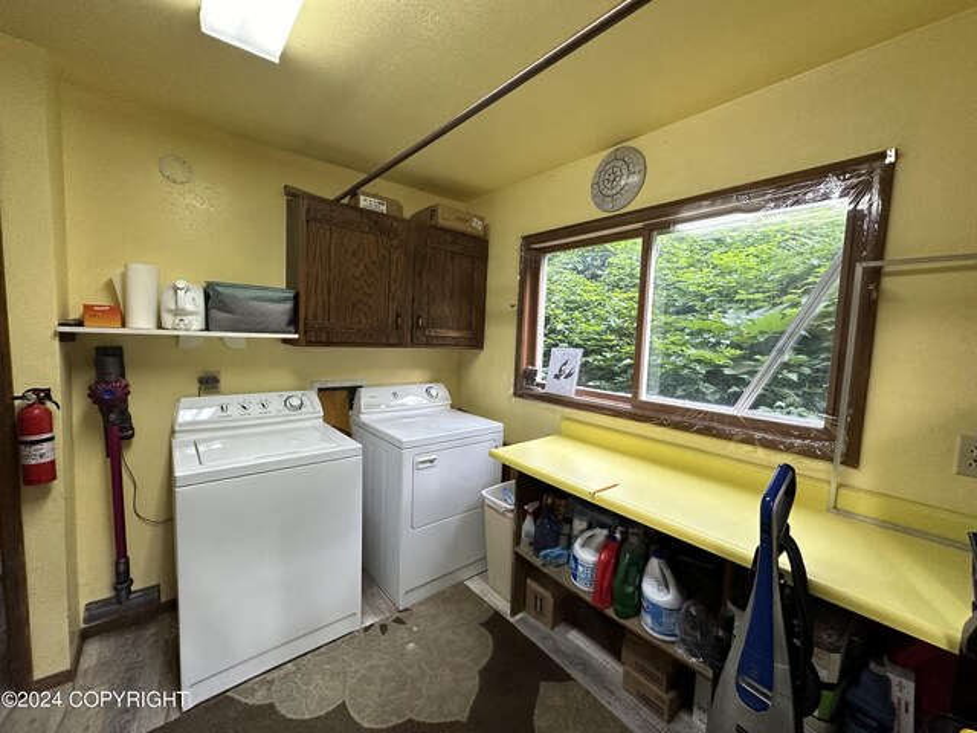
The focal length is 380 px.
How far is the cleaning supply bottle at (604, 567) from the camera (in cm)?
155.3
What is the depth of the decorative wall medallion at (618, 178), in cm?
194.0
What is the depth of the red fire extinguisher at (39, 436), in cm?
134.2
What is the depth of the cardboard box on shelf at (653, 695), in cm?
143.6
